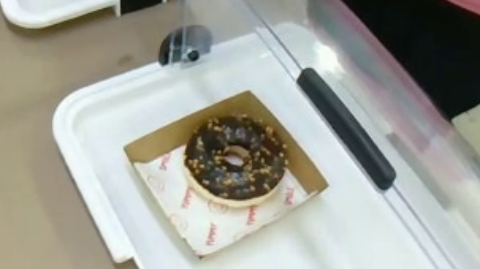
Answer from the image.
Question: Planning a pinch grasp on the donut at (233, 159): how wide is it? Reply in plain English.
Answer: Around 9.3 cm, I'd say.

